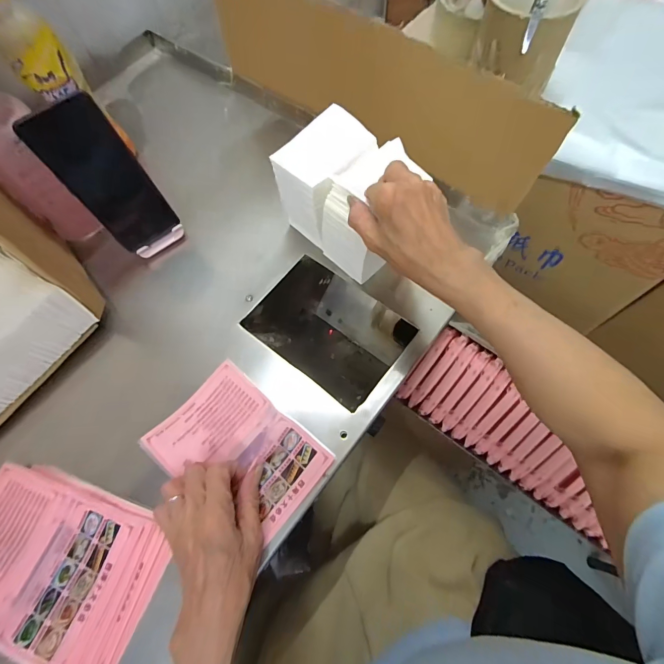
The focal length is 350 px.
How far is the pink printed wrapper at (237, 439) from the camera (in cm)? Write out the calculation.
Edge pixels: (182, 404), (297, 508)
Physical span across the line of sight ≈ 15.7 cm
Span in the image = √((297 - 182)² + (508 - 404)²) = 155 px
Depth = focal length × physical span / span in the image = 350 × 15.7 / 155 = 35.5 cm
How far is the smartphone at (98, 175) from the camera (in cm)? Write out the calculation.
Edge pixels: (45, 109), (174, 244)
Physical span across the line of sight ≈ 20.8 cm
Span in the image = √((174 - 45)² + (244 - 109)²) = 187 px
Depth = focal length × physical span / span in the image = 350 × 20.8 / 187 = 38.9 cm
